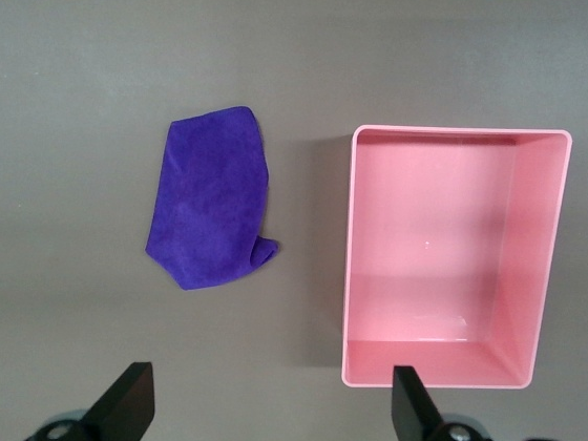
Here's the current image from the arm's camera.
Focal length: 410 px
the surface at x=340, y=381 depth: 61.9cm
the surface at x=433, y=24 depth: 50.7cm
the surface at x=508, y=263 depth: 55.4cm
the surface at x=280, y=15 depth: 51.0cm
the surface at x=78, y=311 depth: 60.4cm
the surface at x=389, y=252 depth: 57.1cm
